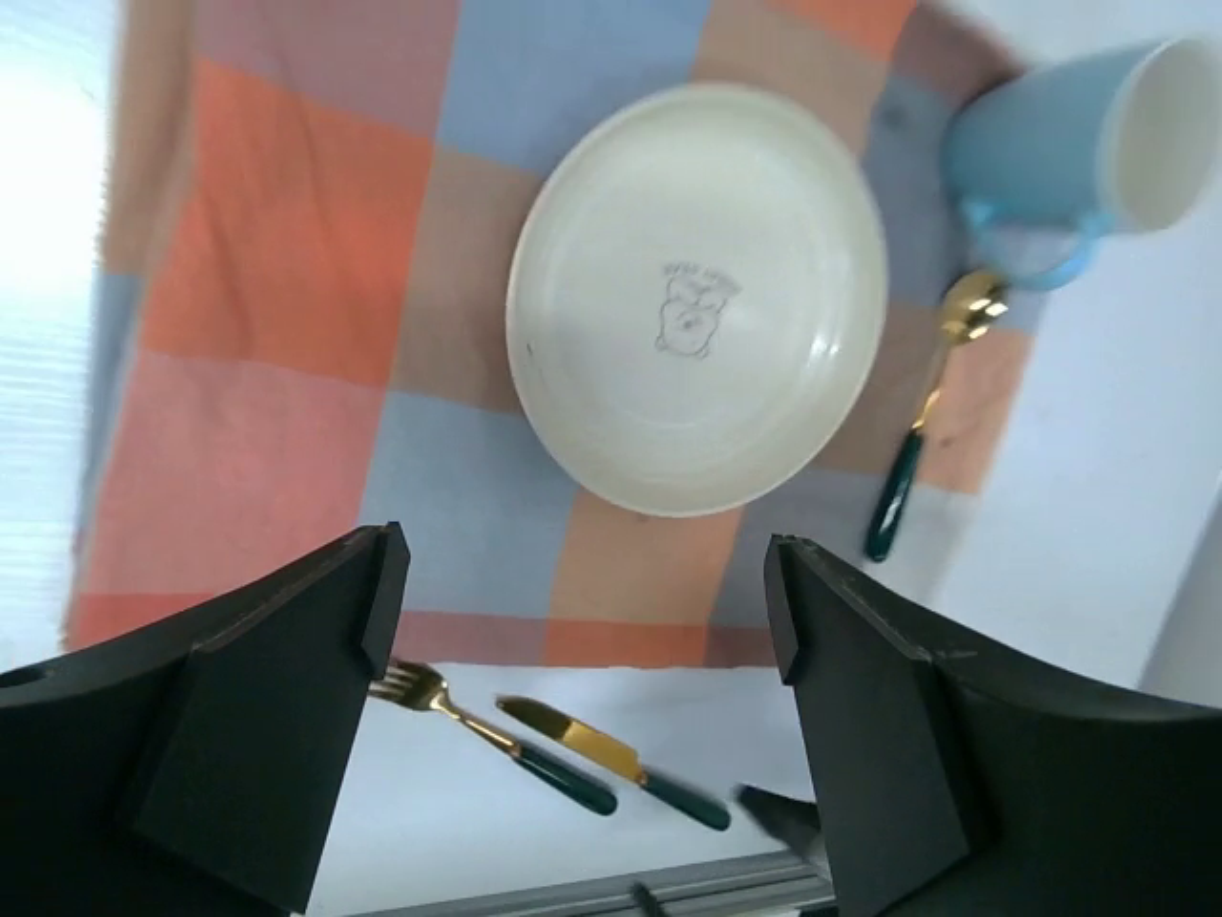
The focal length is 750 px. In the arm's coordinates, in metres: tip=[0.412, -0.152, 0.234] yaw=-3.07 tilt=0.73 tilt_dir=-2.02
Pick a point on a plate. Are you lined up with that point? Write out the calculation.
Plate: at (697, 306)
Spot straight below the gripper: (410, 391)
Gap right in the picture ≈ 0.140 m
Gap up in the picture ≈ 0.034 m
Picture right, in the arm's axes = (cos(yaw), sin(yaw)) = (cos(-3.07), sin(-3.07)) = (-0.997, -0.072)
Picture up, in the arm's axes = (-sin(yaw), cos(yaw)) = (0.072, -0.997)
Move = gap right · picture right + gap up · picture up = 0.140 · (-0.997, -0.072) + 0.034 · (0.072, -0.997) = (-0.137, -0.044) m
Goal = tip + move = (0.412, -0.152) + (-0.137, -0.044) = (0.275, -0.196) m
Distance to move = √((-0.137)² + (-0.044)²) = 0.144 m
Lined up (within 0.02 m)? 0.144 ≥ 0.02, so no
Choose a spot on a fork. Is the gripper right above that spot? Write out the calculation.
Fork: at (413, 686)
Spot straight below the gripper: (410, 391)
Gap right in the picture ≈ -0.007 m
Gap up in the picture ≈ -0.152 m
Picture right, in the arm's axes = (cos(yaw), sin(yaw)) = (cos(-3.07), sin(-3.07)) = (-0.997, -0.072)
Picture up, in the arm's axes = (-sin(yaw), cos(yaw)) = (0.072, -0.997)
Move = gap right · picture right + gap up · picture up = -0.007 · (-0.997, -0.072) + (-0.152) · (0.072, -0.997) = (-0.004, 0.152) m
Goal = tip + move = (0.412, -0.152) + (-0.004, 0.152) = (0.408, 0.000) m
Distance to move = √((-0.004)² + 0.152²) = 0.152 m
Lined up (within 0.02 m)? 0.152 ≥ 0.02, so no
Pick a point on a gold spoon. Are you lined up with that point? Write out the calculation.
Gold spoon: at (974, 304)
Spot straight below the gripper: (410, 391)
Gap right in the picture ≈ 0.313 m
Gap up in the picture ≈ 0.034 m
Picture right, in the arm's axes = (cos(yaw), sin(yaw)) = (cos(-3.07), sin(-3.07)) = (-0.997, -0.072)
Picture up, in the arm's axes = (-sin(yaw), cos(yaw)) = (0.072, -0.997)
Move = gap right · picture right + gap up · picture up = 0.313 · (-0.997, -0.072) + 0.034 · (0.072, -0.997) = (-0.310, -0.056) m
Goal = tip + move = (0.412, -0.152) + (-0.310, -0.056) = (0.102, -0.208) m
Distance to move = √((-0.310)² + (-0.056)²) = 0.315 m
Lined up (within 0.02 m)? 0.315 ≥ 0.02, so no
